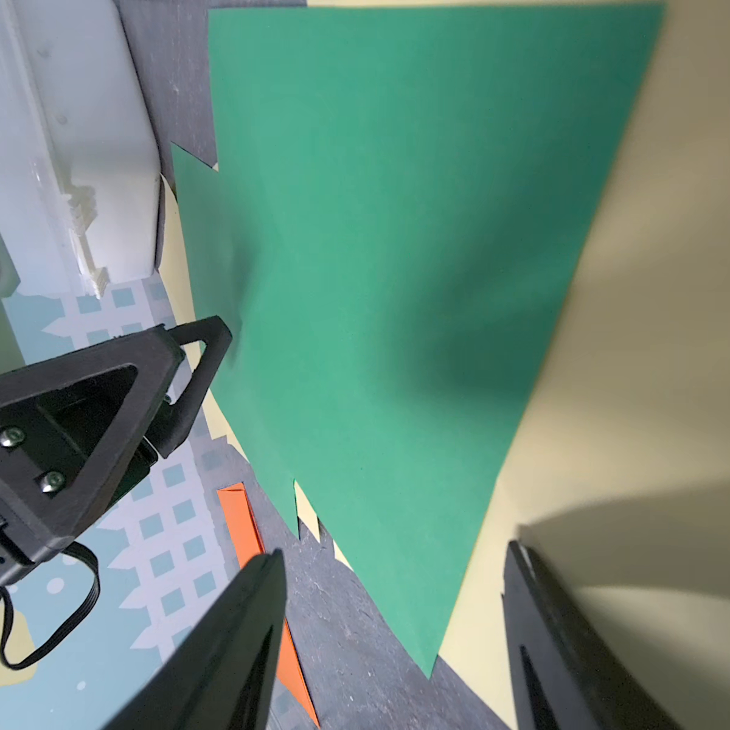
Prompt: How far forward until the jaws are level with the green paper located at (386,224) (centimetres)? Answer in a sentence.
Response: The axial distance from the jaws to the green paper located at (386,224) is 5.0 cm.

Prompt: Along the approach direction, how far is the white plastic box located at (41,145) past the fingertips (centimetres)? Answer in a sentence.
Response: Moving straight along its axis, the tool tip reaches the level of the white plastic box located at (41,145) after 24.1 cm.

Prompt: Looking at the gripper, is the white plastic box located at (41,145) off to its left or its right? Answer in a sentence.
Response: Aligning the TCP with the white plastic box located at (41,145) requires a shift to the left.

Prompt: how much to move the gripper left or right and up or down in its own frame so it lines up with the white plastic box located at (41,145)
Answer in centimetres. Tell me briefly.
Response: Move 23.7 cm to the left and 8.2 cm up.

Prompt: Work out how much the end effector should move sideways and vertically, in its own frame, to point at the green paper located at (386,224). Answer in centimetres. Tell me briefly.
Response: It's 0.1 cm to the left and 6.8 cm up.

